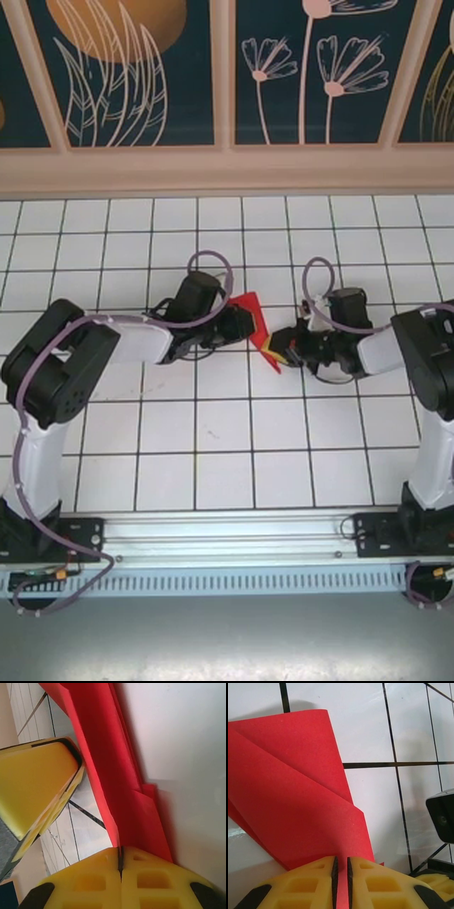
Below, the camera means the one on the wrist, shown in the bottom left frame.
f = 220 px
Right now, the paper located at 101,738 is 5.2 cm from the gripper tips.
